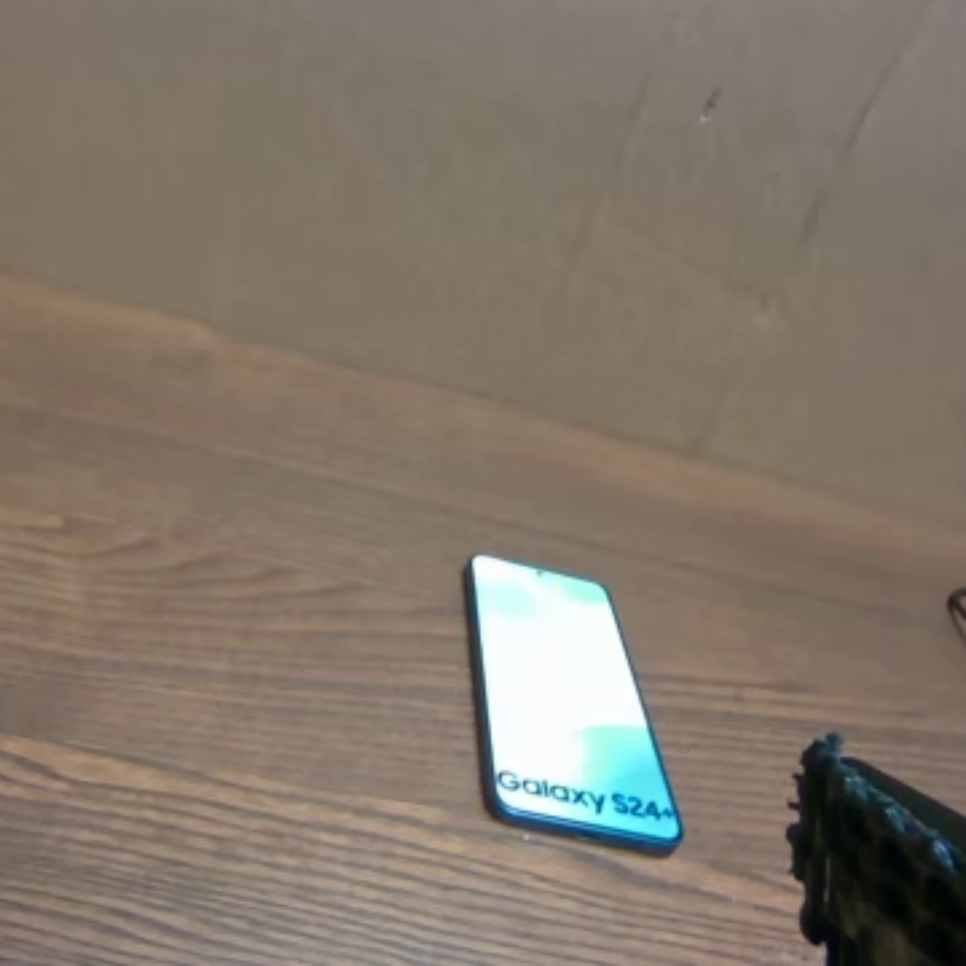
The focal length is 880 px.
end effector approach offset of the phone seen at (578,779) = 18 centimeters
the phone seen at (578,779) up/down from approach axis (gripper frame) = 17 centimeters down
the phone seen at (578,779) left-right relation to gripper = right
